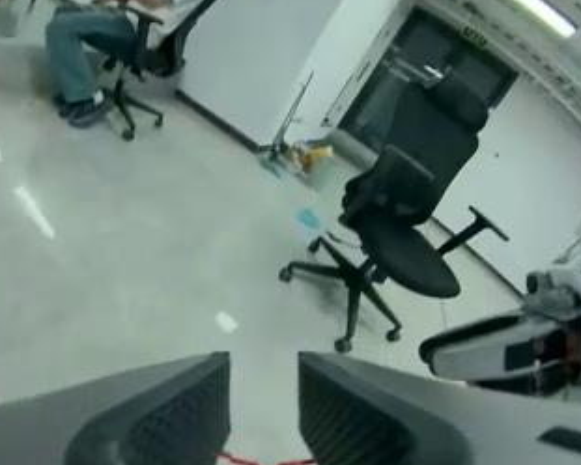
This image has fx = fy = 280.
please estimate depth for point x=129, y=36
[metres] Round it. I'd say 1.08 metres.
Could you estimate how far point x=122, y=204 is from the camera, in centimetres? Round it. 103 centimetres, roughly.
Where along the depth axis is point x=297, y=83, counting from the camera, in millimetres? Somewhere near 1982 millimetres.
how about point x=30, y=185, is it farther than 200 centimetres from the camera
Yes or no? No.
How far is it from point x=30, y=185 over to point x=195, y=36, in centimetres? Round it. Somewhere around 198 centimetres.
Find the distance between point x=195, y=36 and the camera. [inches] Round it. The camera is 80 inches from point x=195, y=36.
